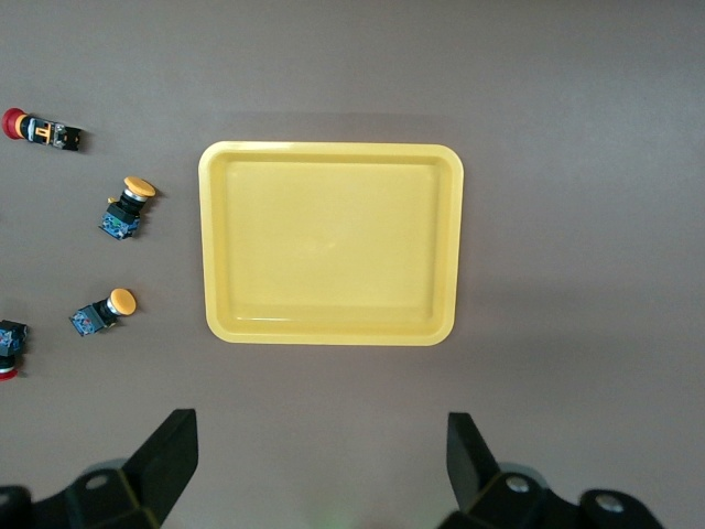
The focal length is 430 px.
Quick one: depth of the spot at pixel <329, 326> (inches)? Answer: Estimated at 23.4 inches.
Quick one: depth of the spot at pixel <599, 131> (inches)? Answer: Estimated at 21.8 inches.
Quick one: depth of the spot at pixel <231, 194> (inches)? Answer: Estimated at 22.4 inches.
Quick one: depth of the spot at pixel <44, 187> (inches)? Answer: Estimated at 22.4 inches.
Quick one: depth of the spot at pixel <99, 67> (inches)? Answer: Estimated at 21.2 inches.
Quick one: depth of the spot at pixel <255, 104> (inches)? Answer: Estimated at 21.6 inches.
